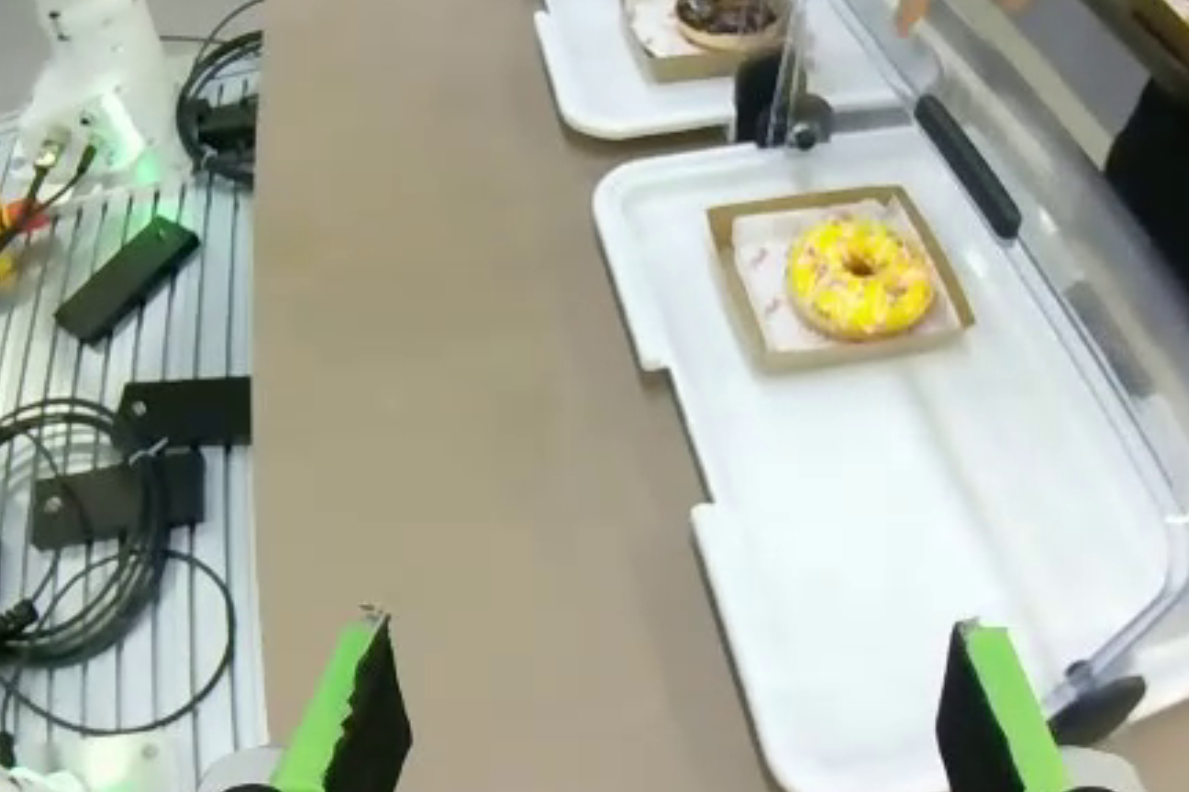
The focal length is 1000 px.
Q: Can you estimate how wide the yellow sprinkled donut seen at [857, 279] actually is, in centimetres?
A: I'd say 9.2 cm.
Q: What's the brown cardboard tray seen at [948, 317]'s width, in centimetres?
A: Just about 15.0 cm.
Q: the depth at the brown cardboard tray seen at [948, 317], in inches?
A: Approximately 24.4 in.
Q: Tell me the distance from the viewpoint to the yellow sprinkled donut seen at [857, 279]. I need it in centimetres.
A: Around 61.4 cm.
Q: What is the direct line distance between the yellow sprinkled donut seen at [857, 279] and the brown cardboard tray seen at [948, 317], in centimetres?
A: Looks like 6.7 cm.
